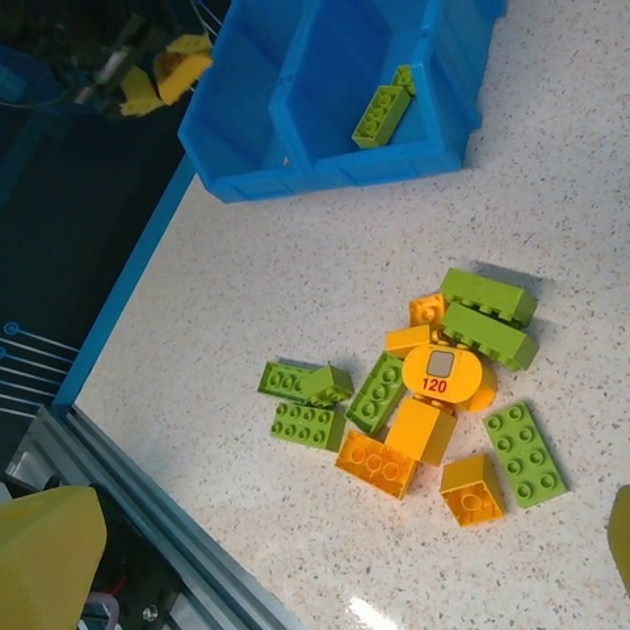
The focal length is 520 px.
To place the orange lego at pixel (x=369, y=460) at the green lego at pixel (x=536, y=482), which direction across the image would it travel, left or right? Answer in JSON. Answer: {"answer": "right"}
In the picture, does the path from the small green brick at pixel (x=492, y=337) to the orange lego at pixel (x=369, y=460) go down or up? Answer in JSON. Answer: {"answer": "down"}
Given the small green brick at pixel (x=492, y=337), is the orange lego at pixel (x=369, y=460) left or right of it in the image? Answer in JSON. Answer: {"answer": "left"}
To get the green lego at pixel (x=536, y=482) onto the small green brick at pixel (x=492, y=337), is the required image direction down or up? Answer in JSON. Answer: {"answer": "up"}
